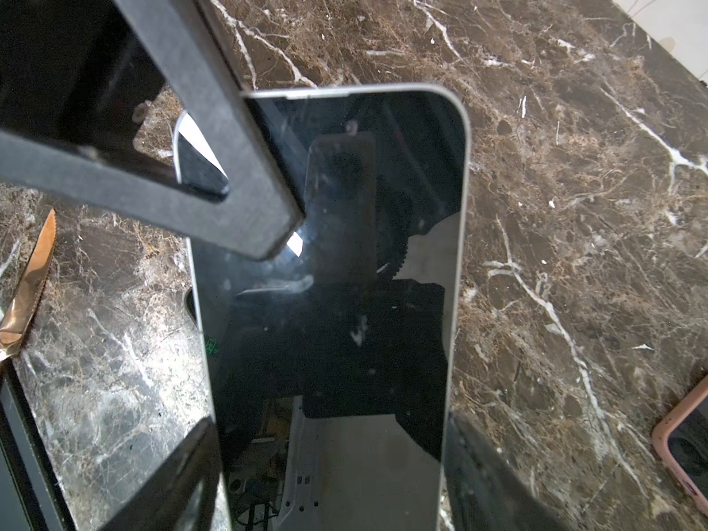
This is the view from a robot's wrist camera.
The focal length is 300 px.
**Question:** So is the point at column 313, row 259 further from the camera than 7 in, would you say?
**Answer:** No.

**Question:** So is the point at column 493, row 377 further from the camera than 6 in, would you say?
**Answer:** Yes.

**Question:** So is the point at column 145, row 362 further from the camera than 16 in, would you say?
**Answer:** No.

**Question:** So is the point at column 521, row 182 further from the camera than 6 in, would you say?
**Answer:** Yes.

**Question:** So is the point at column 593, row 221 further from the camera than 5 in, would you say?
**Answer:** Yes.

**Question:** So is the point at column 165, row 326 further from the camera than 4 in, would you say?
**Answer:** Yes.

